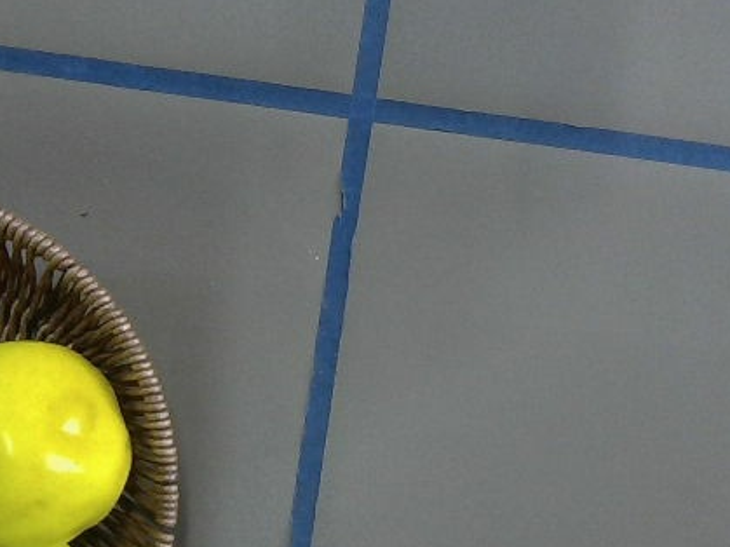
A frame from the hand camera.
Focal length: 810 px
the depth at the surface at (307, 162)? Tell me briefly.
Estimated at 0.335 m.
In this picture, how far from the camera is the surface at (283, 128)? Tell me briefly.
The camera is 0.333 m from the surface at (283, 128).
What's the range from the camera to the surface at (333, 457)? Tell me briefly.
Looks like 0.344 m.
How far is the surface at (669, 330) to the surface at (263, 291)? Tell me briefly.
Approximately 0.172 m.
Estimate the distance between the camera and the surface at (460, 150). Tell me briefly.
I'd say 0.337 m.
